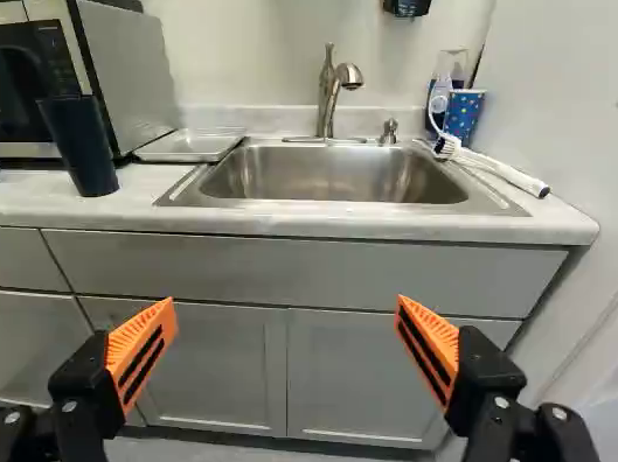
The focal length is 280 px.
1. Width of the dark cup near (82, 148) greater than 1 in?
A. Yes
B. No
A
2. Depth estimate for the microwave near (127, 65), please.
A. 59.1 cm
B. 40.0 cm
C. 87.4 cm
A
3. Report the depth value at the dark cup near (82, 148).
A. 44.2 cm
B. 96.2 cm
A
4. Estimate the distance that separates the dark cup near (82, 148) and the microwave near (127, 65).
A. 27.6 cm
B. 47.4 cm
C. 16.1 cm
A
